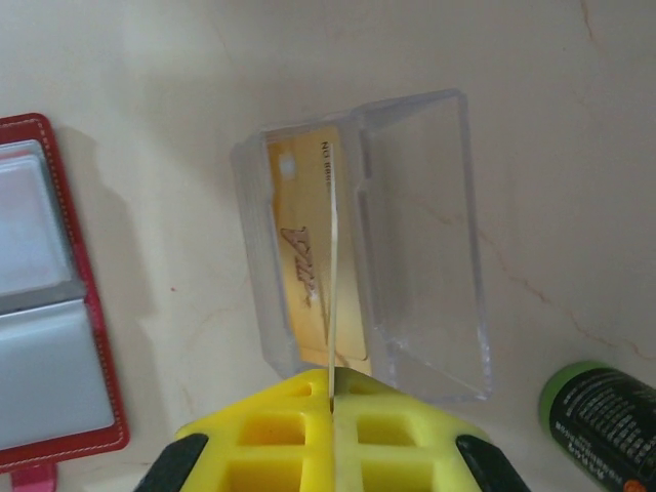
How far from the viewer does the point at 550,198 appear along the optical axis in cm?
19.2

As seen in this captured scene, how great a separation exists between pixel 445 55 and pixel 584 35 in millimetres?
66

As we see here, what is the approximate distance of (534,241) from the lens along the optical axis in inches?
7.63

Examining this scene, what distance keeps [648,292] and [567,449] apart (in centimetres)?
8.8

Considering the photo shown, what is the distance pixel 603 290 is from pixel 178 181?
0.694 feet

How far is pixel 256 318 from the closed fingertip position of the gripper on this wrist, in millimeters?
104

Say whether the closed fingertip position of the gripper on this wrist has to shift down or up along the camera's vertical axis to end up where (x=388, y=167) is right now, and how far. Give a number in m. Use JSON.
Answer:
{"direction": "up", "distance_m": 0.070}

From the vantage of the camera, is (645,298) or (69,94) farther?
(645,298)

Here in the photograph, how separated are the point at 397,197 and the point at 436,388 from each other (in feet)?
0.319

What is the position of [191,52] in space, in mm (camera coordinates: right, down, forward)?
(-60, -85, 177)

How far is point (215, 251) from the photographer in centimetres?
18.7

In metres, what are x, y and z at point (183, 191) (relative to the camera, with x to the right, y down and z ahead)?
(-0.065, -0.025, 0.183)

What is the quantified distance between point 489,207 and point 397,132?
0.057 metres

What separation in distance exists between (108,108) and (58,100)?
0.021 m

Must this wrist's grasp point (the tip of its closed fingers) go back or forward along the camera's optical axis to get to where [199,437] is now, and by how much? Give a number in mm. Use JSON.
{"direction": "back", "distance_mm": 32}

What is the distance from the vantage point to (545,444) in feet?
0.678

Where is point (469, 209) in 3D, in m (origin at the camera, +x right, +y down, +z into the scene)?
(0.068, -0.017, 0.190)

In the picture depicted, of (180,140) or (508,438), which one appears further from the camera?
(508,438)

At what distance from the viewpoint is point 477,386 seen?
201 mm

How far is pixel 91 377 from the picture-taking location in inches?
7.24

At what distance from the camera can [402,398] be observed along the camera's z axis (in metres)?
0.075

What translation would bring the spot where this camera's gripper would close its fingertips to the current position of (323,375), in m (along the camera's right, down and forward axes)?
(-0.002, -0.006, -0.009)

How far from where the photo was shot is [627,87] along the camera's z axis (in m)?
0.187

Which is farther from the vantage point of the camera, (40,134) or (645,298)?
(645,298)

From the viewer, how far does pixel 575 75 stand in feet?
0.608
